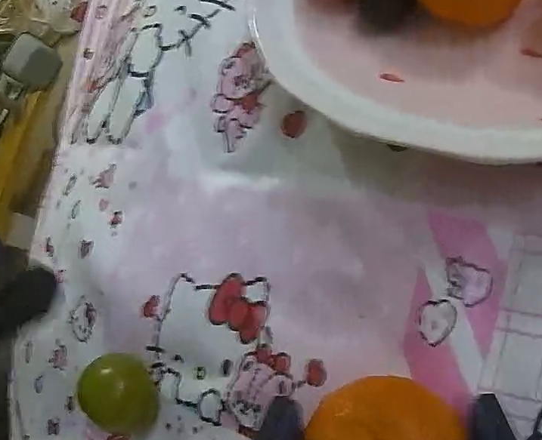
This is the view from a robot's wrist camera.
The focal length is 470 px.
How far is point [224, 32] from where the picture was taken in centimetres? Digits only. 20.3
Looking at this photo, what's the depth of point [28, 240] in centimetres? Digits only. 130.6
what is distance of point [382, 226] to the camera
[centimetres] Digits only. 14.1
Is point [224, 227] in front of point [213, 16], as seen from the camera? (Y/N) Y
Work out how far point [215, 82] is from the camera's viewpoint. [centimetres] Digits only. 19.6
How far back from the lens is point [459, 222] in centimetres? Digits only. 12.7
